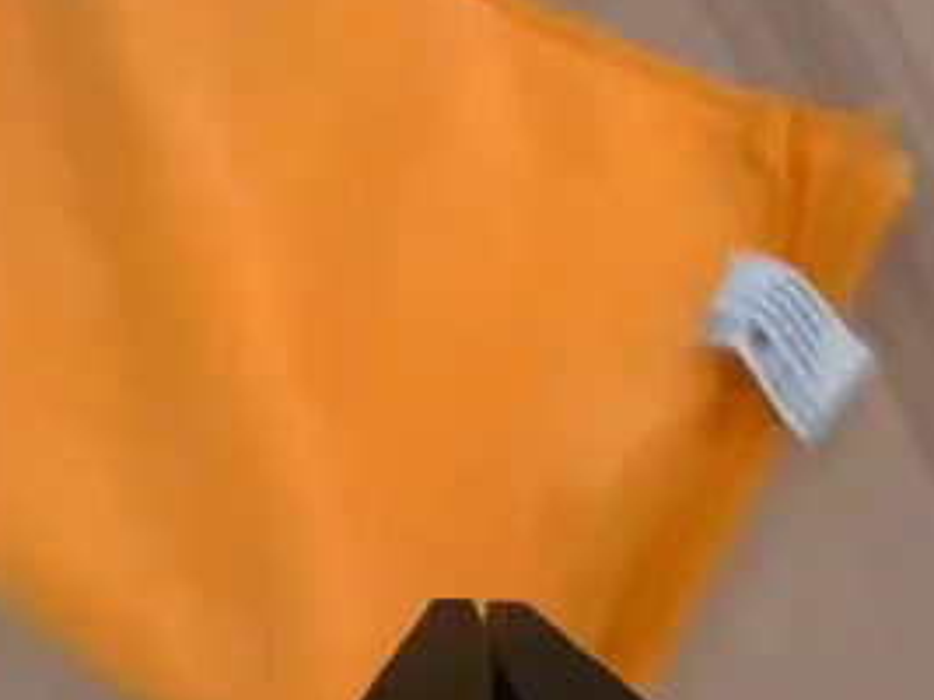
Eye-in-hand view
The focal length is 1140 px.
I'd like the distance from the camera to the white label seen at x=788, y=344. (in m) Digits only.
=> 0.20
